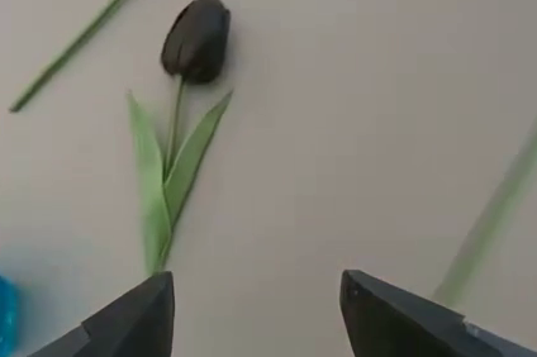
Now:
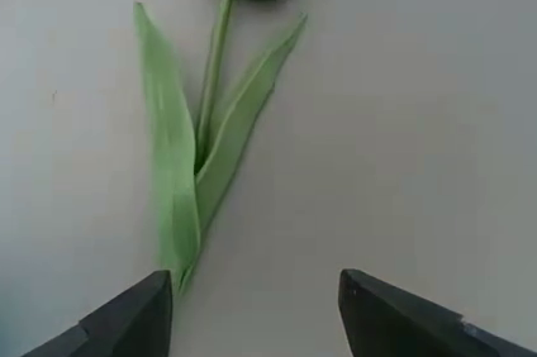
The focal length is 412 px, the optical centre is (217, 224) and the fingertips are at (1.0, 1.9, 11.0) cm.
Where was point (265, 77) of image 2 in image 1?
[206, 127]
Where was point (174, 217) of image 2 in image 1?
[151, 208]
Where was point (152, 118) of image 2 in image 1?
[136, 153]
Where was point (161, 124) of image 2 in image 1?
[141, 158]
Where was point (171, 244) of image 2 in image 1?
[150, 227]
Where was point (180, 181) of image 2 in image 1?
[153, 188]
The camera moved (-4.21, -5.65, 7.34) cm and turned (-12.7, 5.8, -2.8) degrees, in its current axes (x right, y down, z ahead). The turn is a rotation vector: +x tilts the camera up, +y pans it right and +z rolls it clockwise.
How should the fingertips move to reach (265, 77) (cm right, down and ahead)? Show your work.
In image 1: (206, 127)
Lens distortion: small
Corrected for the turn = (206, 127) rotated by (12.7, -5.8, 2.8) degrees = (169, 21)
Parallax in x = 169 - 265 = -96 px
Pixels from centre = 169 - 217 = -48 px
Depth = (focal length × move right - pixels from centre × move ahead) / parallax = (412 × (-4.21) - (-48) × 7.34) / (-96) = (-1734.52 - (-352.32)) / (-96) = -1382.2 / (-96) = 14.4 cm
Right of the camera = (x - centre x) × depth / focal length = (265 - 217) × 14.4 / 412 = 1.7 cm
Down from the camera = (y - centre y) × depth / focal length = (77 - 224) × 14.4 / 412 = -5.1 cm
Offset = (right, down, depth) - fingertips = (1.7, -5.1, 14.4) - (1.0, 1.9, 11.0) = (0.7, -7.0, 3.4) cm
If I closed now, would that point be between the fingertips? no
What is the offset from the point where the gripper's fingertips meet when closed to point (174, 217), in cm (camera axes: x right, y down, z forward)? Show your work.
In image 1: (151, 208)
Lens distortion: small
Corrected for the turn = (151, 208) rotated by (12.7, -5.8, 2.8) degrees = (107, 108)
Parallax in y = 108 - 217 = -109 px
Pixels from centre = 108 - 224 = -116 px
Depth = (focal length × move down - pixels from centre × move ahead) / parallax = (412 × (-5.65) - (-116) × 7.34) / (-109) = (-2327.8 - (-851.44)) / (-109) = -1476.36 / (-109) = 13.5 cm
Right of the camera = (x - centre x) × depth / focal length = (174 - 217) × 13.5 / 412 = -1.4 cm
Down from the camera = (y - centre y) × depth / focal length = (217 - 224) × 13.5 / 412 = -0.2 cm
Offset = (right, down, depth) - fingertips = (-1.4, -0.2, 13.5) - (1.0, 1.9, 11.0) = (-2.4, -2.1, 2.5) cm
If I closed now, would that point be between the fingertips? no
